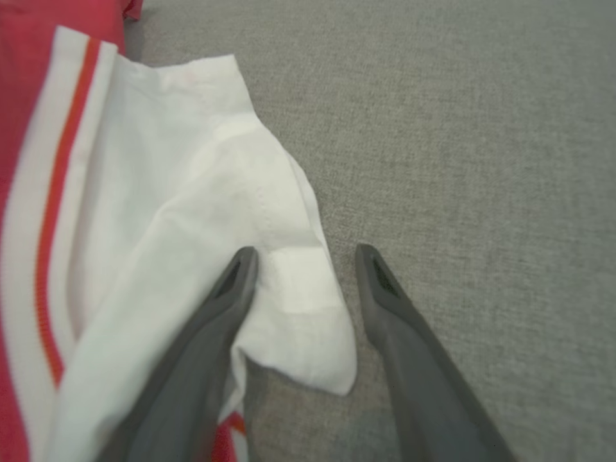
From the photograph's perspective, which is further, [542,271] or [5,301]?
[542,271]

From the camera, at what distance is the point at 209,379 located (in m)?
0.067

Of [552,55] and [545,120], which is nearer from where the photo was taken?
[545,120]

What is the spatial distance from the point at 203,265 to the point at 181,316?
0.053 feet

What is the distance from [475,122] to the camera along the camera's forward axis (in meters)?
0.122

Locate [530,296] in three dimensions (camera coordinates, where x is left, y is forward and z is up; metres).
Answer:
(-0.060, 0.088, -0.018)

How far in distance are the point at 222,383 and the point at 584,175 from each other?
0.129 m

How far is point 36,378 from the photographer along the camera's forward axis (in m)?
0.067

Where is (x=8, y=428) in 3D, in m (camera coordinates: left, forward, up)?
(0.064, 0.062, -0.043)

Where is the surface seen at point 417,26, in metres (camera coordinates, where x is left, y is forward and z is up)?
(-0.056, 0.161, 0.104)

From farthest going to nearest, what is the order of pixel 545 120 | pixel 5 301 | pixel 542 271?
pixel 545 120 → pixel 542 271 → pixel 5 301

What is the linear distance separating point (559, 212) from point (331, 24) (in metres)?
0.140

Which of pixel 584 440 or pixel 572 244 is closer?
pixel 584 440

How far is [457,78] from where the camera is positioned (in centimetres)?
13.6

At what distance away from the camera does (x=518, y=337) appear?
83 millimetres

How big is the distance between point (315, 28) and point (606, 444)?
0.193 meters

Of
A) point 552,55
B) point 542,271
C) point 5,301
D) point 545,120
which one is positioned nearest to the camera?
point 5,301

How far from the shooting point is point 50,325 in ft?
0.234

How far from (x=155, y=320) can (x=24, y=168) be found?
0.052m

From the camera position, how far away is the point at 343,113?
0.129 meters

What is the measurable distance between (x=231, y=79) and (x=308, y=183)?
0.182 ft

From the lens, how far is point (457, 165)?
0.367 ft

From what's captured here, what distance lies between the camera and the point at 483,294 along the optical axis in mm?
89
